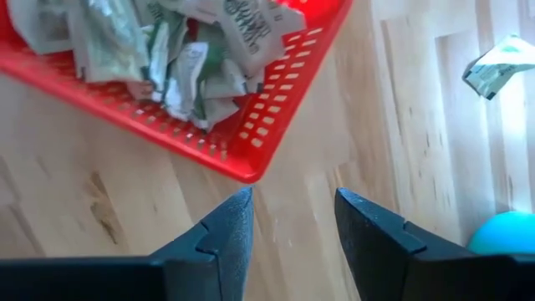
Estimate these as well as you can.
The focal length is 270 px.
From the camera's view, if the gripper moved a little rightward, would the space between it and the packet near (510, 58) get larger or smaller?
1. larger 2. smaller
2
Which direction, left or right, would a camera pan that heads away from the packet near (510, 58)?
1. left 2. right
1
